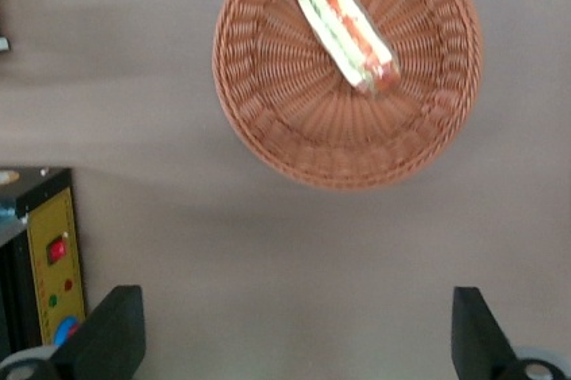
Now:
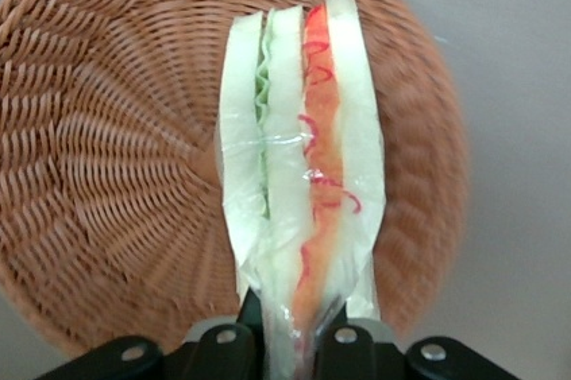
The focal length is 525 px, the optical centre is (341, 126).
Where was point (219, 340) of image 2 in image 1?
on the gripper
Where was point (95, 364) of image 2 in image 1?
on the gripper
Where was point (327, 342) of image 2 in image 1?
on the gripper
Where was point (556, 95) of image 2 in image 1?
out of view
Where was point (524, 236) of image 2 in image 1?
[520, 35]
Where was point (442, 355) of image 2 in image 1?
on the gripper
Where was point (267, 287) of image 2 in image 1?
moved
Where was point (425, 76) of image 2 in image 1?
out of view
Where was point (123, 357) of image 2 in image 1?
on the gripper
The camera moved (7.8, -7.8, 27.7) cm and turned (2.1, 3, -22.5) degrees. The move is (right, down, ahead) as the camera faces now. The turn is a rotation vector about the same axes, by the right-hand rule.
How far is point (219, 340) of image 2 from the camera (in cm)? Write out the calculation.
Same point in image 1: it moves with the camera, so can't triangulate
Depth by eye ~ 11.5 cm
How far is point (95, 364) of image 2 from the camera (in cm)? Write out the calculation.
Same point in image 1: it moves with the camera, so can't triangulate
Depth by eye ~ 10.5 cm
